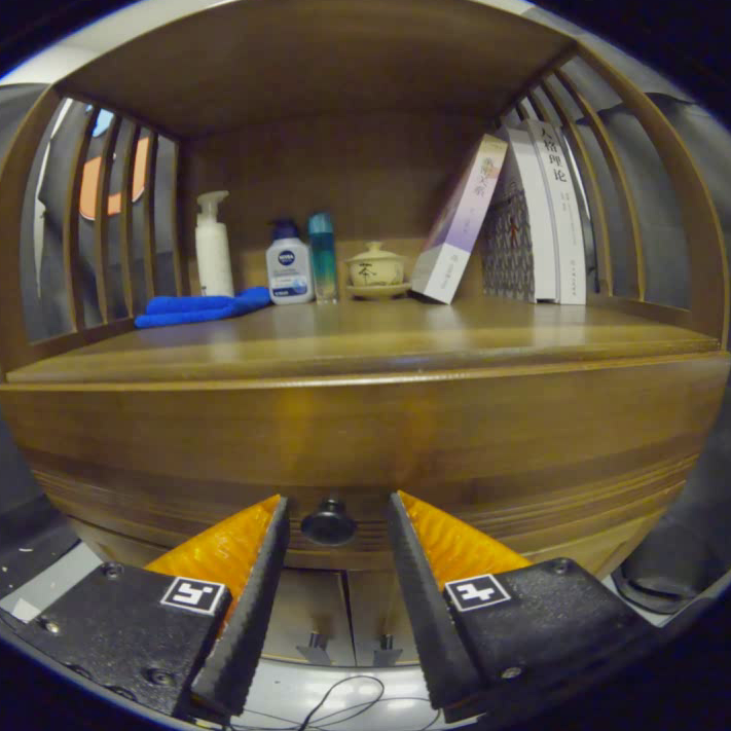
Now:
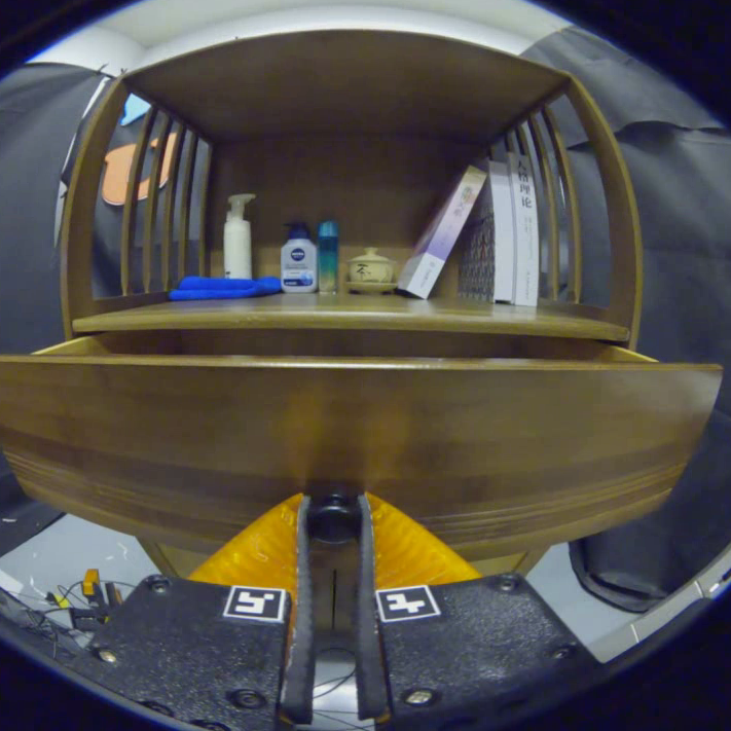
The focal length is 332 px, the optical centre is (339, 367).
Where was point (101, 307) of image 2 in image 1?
[42, 352]
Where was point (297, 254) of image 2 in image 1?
[286, 257]
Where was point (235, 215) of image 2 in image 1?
[207, 217]
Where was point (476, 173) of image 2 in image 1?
[494, 142]
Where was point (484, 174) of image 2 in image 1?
[504, 143]
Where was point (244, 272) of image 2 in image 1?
[223, 285]
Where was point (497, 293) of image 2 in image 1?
[538, 290]
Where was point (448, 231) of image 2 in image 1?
[470, 215]
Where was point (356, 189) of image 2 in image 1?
[349, 174]
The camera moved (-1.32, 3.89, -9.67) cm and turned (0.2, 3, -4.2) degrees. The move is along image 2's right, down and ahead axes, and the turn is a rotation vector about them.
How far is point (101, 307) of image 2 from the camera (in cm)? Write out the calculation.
Same point in image 1: (42, 352)
Lens distortion: too large to triangulate
Depth by eye ≈ 28.3 cm
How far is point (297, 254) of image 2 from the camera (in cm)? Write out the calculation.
Same point in image 1: (286, 257)
Lens distortion: too large to triangulate
Depth by eye ≈ 52.1 cm
